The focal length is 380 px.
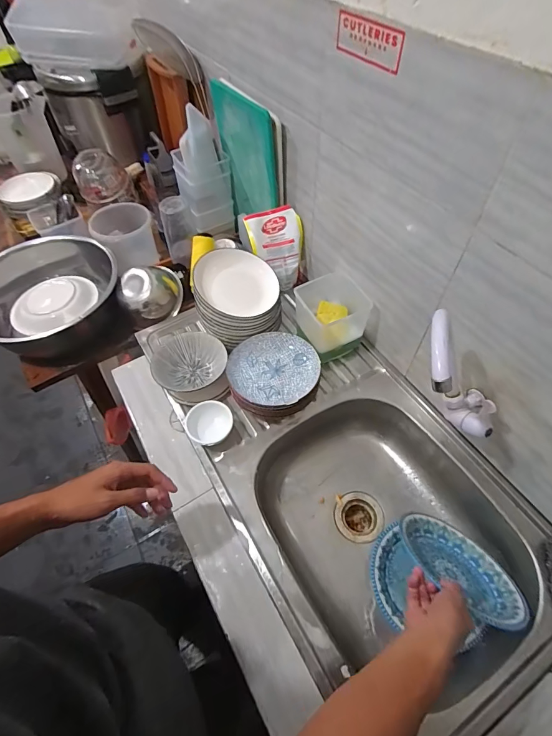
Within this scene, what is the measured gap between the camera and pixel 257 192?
1.027m

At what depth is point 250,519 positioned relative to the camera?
0.720 metres

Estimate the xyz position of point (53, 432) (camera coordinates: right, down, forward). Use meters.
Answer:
(-0.974, 0.283, 1.647)

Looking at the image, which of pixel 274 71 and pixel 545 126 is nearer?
pixel 545 126

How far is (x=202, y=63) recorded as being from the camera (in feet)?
3.263

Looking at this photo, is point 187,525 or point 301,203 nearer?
point 187,525

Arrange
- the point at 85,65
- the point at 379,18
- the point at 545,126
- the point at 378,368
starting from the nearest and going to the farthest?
the point at 545,126, the point at 379,18, the point at 378,368, the point at 85,65

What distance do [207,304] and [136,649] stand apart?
0.607m

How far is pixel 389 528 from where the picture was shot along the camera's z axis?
0.781 meters

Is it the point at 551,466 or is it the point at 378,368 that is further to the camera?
the point at 378,368

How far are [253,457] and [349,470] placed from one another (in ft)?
0.768

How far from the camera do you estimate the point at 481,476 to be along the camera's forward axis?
75.6 cm

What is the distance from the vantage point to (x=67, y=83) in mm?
1165

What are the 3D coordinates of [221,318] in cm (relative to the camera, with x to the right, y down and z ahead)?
(-12.1, -11.0, 83.7)

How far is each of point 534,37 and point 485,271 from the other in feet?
0.897

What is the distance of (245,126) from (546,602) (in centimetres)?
114.0

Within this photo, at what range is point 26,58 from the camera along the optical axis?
1.151 meters

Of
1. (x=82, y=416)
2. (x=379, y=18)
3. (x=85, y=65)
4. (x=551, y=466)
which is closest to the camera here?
(x=379, y=18)

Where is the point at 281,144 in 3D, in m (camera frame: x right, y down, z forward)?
(0.014, -0.512, 0.861)

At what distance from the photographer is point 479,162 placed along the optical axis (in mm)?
512

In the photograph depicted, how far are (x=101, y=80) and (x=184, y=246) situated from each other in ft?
2.040

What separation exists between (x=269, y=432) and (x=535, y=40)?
2.317ft

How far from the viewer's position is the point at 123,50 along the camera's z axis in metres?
1.125
